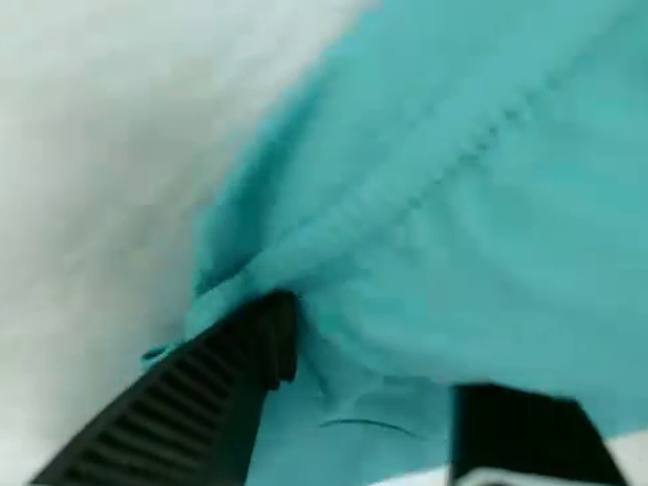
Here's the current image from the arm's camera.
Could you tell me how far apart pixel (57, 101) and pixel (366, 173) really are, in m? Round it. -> 0.05 m
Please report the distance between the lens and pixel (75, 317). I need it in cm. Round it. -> About 12 cm.
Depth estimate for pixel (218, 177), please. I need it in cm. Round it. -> The depth is 10 cm.
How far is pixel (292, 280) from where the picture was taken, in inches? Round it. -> The depth is 5 in.
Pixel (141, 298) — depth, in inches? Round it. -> Somewhere near 5 in.
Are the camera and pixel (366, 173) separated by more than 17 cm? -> no
